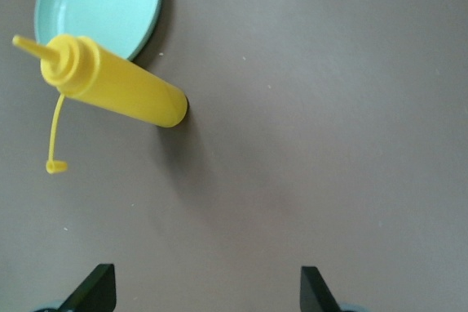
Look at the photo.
- For a grab at the centre of this view, which way would the grab be too far relative to the mint-green plate located at <103, 1>, left or right?
- right
- Would tapping the mint-green plate located at <103, 1> from the left move it closer to the middle of the image?
- yes
- Seen from the camera, would moving leftward make the gripper's sideways miss of the yellow squeeze bottle located at <91, 75> worse?
- no
